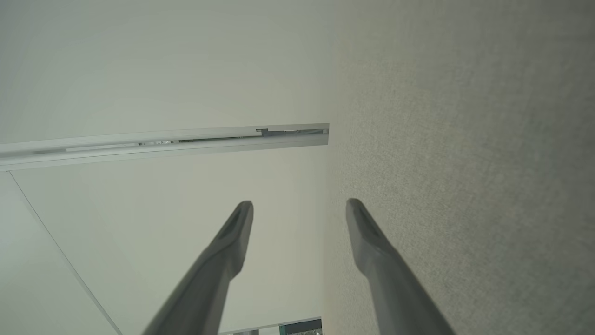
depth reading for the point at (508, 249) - 10.5 centimetres
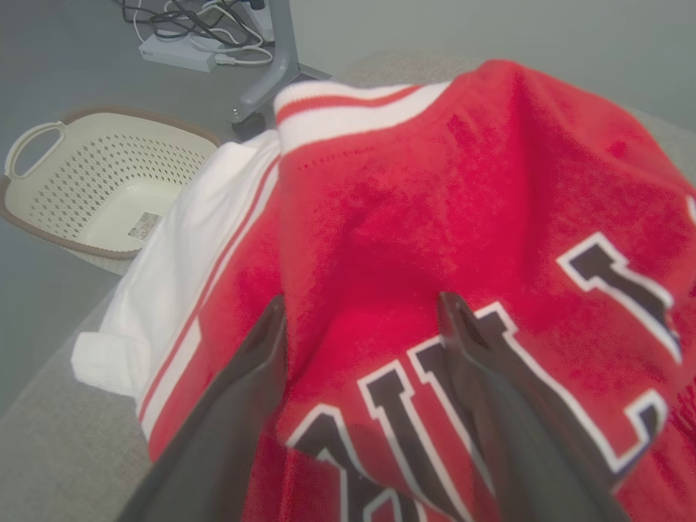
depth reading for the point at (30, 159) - 55.9 centimetres
